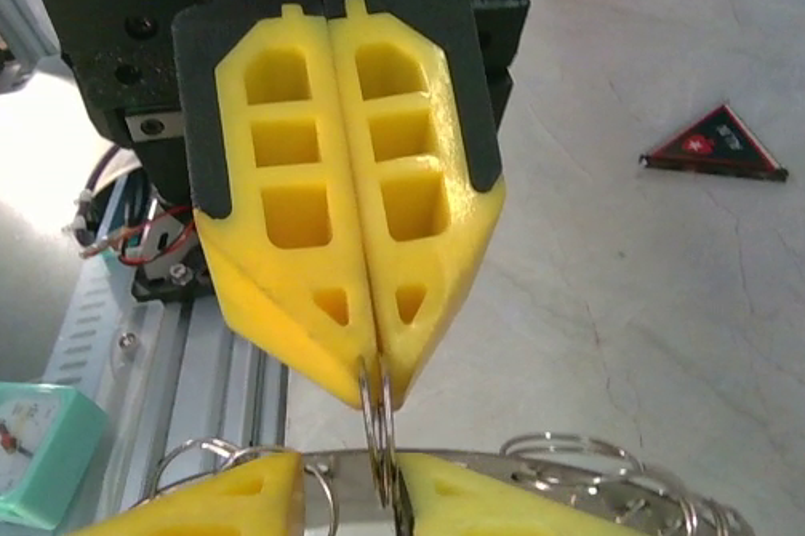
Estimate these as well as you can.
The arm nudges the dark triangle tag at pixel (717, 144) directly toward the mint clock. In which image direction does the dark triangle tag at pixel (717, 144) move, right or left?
Left
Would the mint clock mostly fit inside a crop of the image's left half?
Yes
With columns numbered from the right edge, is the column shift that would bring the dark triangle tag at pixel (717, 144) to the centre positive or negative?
Positive
